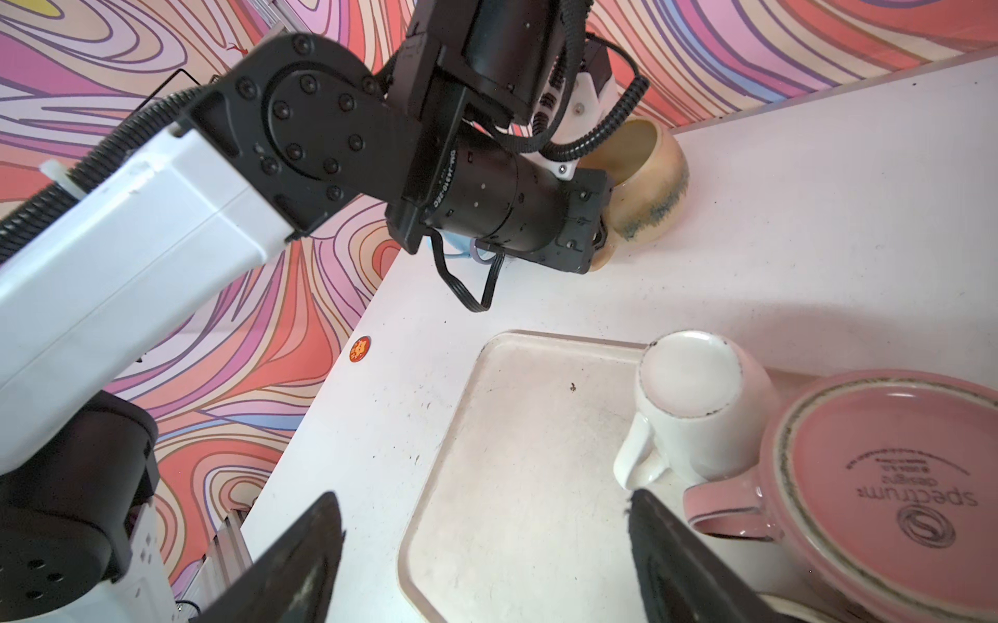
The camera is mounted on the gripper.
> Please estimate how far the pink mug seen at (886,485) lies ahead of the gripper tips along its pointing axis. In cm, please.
About 2.3 cm, forward only.
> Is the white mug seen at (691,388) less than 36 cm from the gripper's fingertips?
yes
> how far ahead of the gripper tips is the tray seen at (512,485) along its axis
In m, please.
I'd say 0.164 m.
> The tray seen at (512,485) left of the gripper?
no
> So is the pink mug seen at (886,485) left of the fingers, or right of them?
I'd say right.
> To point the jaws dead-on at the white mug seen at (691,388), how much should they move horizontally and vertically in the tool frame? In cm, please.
It's 11.8 cm to the right and 3.4 cm down.
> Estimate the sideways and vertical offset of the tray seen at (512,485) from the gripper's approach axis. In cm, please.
To center the tray seen at (512,485) on the tool axis, the gripper moves 3.5 cm to the right and 20.2 cm down.
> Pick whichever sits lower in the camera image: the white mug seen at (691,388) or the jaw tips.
In the camera image, the jaw tips appear lower than the white mug seen at (691,388).
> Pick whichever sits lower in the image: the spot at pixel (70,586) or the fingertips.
In the image, the spot at pixel (70,586) appears lower than the fingertips.
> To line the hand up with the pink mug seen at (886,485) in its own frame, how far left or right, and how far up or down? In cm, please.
To center the pink mug seen at (886,485) on the tool axis, the gripper moves 14.9 cm to the right and 2.2 cm down.
